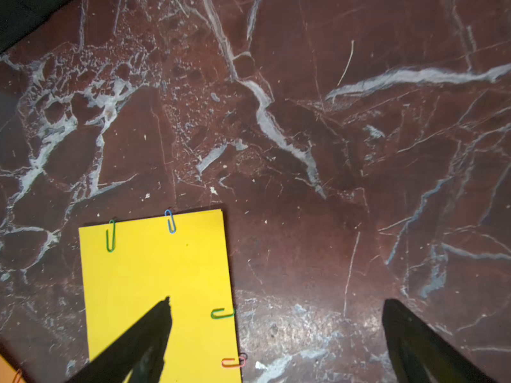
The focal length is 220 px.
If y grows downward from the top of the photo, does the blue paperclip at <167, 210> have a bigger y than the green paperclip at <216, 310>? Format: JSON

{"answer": "no"}

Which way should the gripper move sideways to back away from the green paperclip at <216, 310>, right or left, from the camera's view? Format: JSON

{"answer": "right"}

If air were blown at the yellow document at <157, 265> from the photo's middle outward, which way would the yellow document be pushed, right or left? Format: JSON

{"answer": "left"}

